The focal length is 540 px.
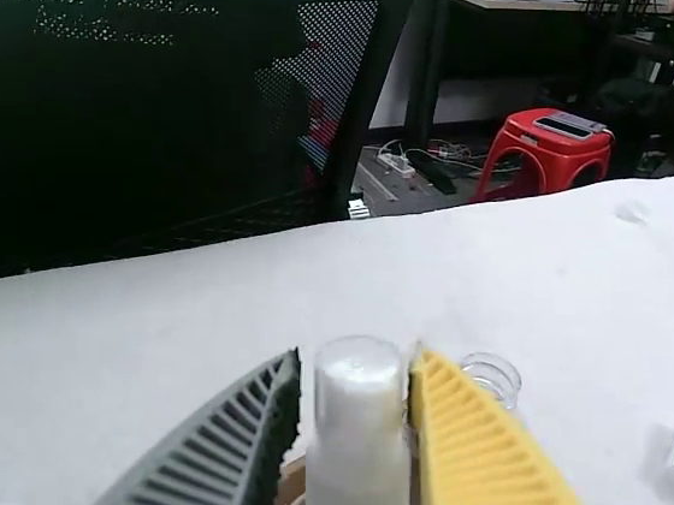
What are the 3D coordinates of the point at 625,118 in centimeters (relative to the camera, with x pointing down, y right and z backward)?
(-42.3, 90.9, -170.9)

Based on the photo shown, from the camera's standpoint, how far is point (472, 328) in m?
0.369

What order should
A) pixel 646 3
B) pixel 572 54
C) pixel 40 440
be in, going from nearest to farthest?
pixel 40 440 < pixel 646 3 < pixel 572 54

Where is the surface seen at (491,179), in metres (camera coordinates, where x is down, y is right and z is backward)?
(-0.259, 0.551, -1.930)

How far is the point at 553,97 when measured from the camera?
2172 millimetres

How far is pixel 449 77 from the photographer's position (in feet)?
7.577

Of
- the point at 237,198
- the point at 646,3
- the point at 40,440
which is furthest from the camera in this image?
the point at 646,3

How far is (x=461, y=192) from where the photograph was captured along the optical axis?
211.3 centimetres

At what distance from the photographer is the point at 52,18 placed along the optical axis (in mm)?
409

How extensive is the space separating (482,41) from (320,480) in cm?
235.5

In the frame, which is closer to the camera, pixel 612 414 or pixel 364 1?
pixel 612 414

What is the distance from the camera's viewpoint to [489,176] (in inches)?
73.65

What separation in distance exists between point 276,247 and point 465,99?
224.8cm

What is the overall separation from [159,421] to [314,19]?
0.359 m

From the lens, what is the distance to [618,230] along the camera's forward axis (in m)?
0.484

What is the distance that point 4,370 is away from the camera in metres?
0.324

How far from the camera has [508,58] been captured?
2.298 m

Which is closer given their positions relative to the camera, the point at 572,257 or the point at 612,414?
the point at 612,414

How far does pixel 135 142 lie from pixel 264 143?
13.7 centimetres

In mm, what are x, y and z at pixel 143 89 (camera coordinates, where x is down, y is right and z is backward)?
(-145, -172, -488)

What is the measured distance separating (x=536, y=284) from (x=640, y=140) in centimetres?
158.1

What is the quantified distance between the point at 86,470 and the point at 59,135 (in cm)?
33.1

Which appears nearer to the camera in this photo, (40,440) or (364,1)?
(40,440)
